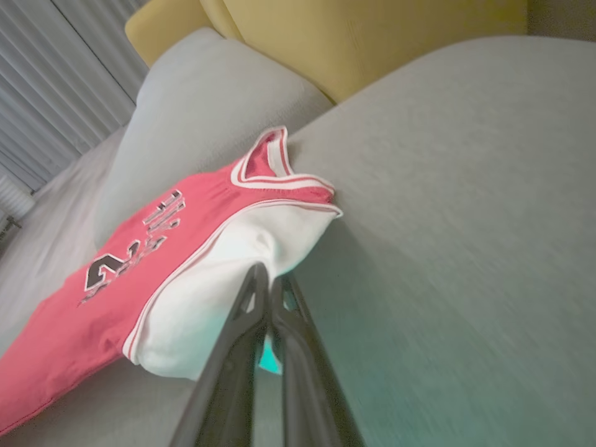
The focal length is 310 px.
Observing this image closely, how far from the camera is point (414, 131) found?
278 millimetres

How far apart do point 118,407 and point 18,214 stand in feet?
11.518

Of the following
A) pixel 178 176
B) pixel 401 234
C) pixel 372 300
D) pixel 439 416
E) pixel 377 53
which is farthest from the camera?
pixel 178 176

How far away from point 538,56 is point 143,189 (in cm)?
59.7

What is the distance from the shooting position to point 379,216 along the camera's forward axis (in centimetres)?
22.3

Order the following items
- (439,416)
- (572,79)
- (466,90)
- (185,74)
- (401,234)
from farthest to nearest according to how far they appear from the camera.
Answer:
1. (185,74)
2. (466,90)
3. (572,79)
4. (401,234)
5. (439,416)

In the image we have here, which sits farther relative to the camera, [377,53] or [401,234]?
[377,53]

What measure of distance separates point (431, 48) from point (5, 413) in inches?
26.09

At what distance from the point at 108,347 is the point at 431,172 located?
0.858ft

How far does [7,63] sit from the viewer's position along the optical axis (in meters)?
2.687

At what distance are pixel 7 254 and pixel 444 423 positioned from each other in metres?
3.079

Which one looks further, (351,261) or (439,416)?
(351,261)

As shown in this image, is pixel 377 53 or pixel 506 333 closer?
pixel 506 333

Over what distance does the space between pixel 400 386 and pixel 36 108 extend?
4148 millimetres

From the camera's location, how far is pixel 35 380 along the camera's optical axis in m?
0.201

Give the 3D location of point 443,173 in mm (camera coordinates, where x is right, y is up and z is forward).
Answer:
(102, 35, 229)

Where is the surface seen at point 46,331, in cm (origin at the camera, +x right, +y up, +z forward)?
(-21.6, -9.3, 23.3)

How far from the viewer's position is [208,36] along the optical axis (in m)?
1.728

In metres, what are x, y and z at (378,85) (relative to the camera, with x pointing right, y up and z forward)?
(0.095, 0.166, 0.393)

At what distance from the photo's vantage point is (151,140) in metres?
0.715

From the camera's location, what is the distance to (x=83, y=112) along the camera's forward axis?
312.9cm

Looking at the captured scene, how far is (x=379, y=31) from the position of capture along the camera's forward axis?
1.531ft

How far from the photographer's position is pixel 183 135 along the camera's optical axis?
2.123 ft
